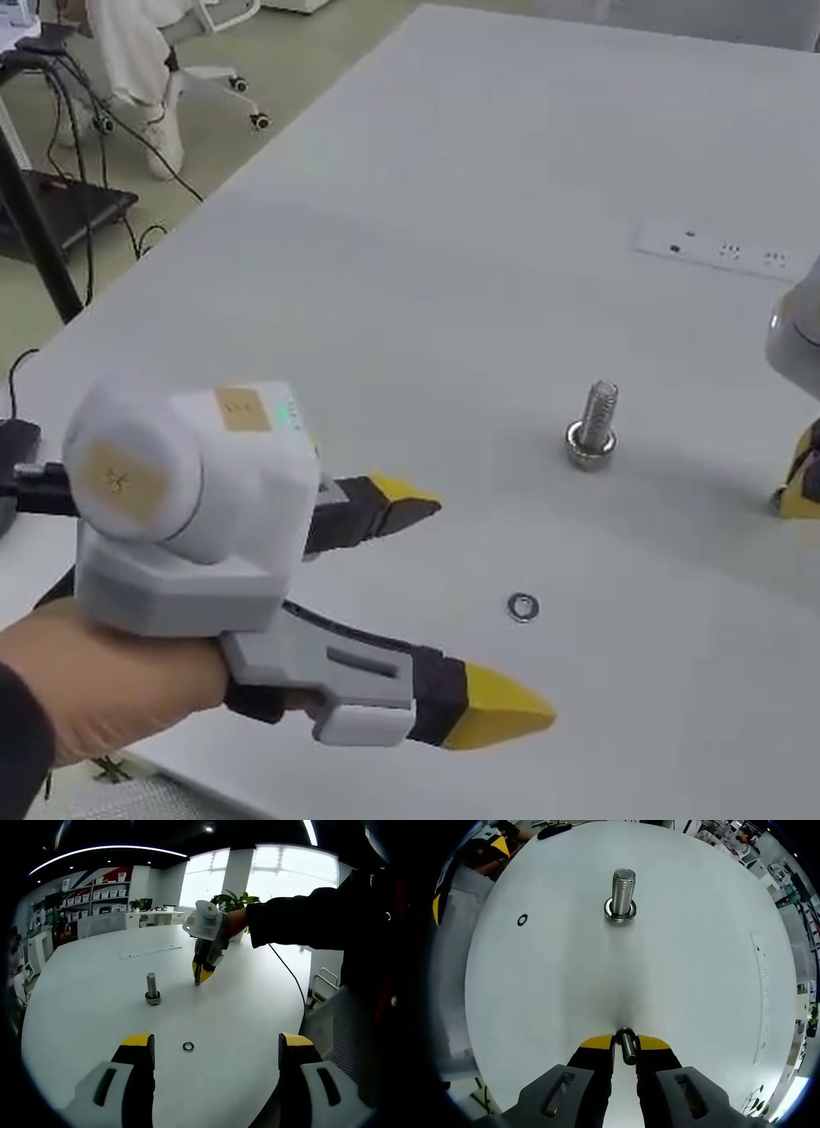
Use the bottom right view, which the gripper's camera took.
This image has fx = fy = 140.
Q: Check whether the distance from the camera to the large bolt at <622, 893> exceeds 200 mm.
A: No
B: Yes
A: A
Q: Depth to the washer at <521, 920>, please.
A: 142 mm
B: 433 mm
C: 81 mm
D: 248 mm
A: A
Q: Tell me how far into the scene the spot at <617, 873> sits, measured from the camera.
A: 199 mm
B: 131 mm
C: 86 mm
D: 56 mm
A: C
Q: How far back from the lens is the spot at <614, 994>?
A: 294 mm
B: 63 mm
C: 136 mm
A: C
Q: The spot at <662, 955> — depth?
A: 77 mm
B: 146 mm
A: B
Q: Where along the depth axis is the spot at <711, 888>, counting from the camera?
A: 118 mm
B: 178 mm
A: B
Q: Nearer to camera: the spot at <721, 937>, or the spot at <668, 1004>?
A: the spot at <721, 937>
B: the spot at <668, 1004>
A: B
